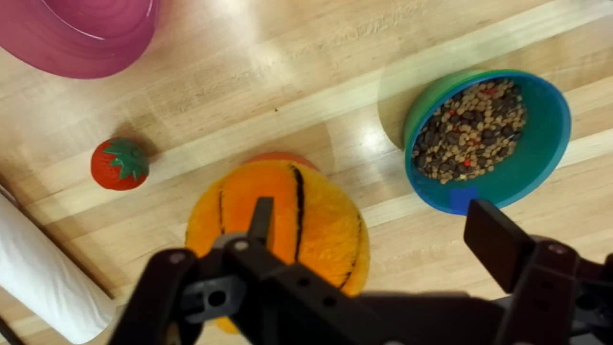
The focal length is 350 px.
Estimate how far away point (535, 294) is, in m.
0.086
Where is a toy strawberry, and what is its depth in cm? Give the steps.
Position in the image: (119, 163)
Endpoints: (120, 137), (120, 190)
Apparent size = 190 - 137 = 53 px
True size ≈ 4.3 cm
Depth = focal length · true size / apparent size = 350 · 4.3 / 53 = 28.4 cm
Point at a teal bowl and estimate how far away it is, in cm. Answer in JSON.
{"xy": [520, 163], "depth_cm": 29.2}
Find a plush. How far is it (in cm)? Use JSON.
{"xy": [316, 216], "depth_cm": 19.4}
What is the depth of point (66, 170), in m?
0.319
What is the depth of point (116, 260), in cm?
37.7
